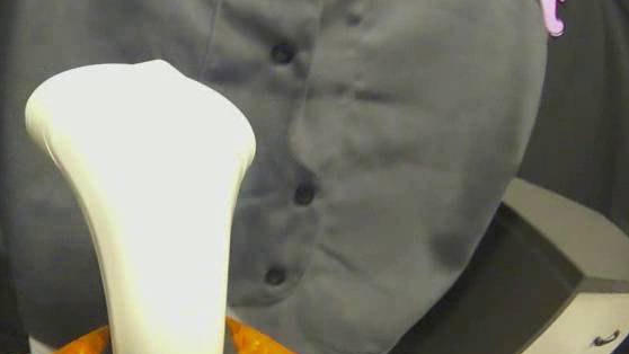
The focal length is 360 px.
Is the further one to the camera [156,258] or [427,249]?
[427,249]

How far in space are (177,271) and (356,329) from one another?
25.4 cm

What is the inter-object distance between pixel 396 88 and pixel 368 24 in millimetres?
58

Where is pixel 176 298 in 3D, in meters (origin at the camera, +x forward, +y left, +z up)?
(0.101, 0.040, -0.044)

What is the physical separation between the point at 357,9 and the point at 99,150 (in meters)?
0.223

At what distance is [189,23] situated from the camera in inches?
8.79

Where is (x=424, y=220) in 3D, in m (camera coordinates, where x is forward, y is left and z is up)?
(0.302, -0.098, -0.041)

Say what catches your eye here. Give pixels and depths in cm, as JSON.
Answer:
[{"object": "grey shirt", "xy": [342, 50], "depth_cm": 25.4}, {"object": "white steamer", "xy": [144, 208], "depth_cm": 10.4}]

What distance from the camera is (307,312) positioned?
0.305m

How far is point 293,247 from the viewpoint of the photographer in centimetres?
29.6

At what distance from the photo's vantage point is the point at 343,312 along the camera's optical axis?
305mm

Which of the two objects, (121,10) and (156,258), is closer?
(156,258)

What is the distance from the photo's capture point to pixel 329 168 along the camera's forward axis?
0.924ft

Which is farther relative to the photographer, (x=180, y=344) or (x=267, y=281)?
(x=267, y=281)

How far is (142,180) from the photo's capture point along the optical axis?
0.105 meters

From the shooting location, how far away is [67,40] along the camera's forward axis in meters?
0.199

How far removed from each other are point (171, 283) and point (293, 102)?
0.191 m

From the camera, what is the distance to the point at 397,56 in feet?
0.859
